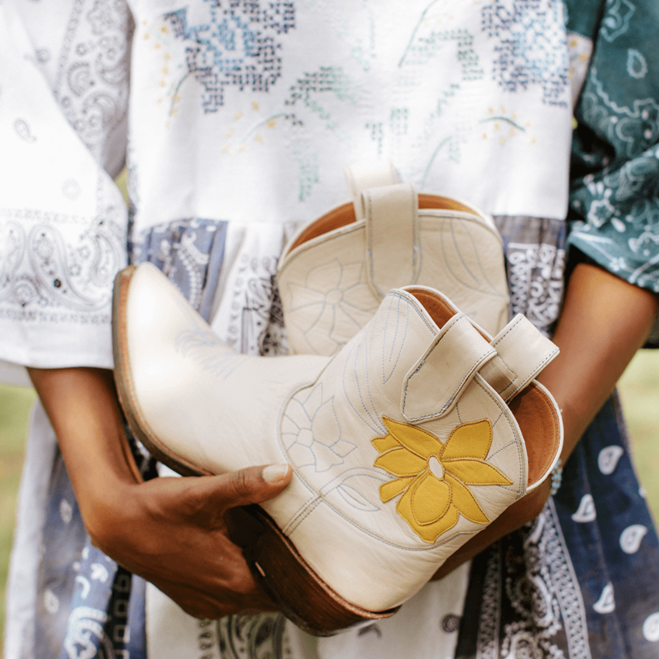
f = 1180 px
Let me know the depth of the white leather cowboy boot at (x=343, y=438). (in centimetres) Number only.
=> 73.7
